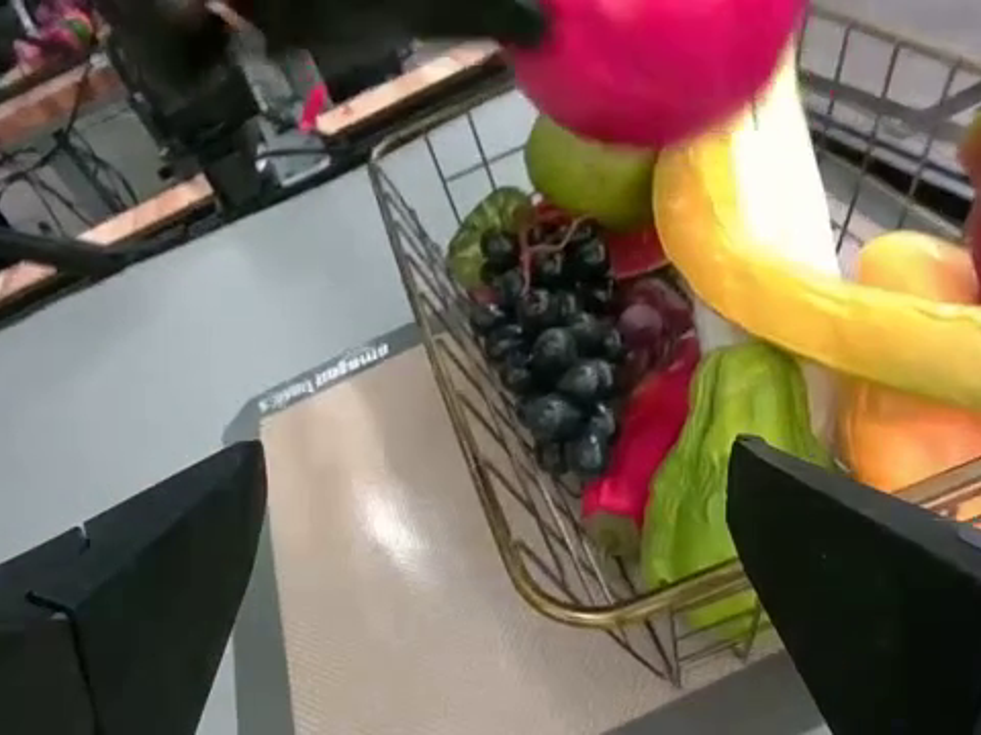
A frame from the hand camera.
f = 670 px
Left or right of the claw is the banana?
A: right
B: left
A: right

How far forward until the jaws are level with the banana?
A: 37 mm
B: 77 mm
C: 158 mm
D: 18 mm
B: 77 mm

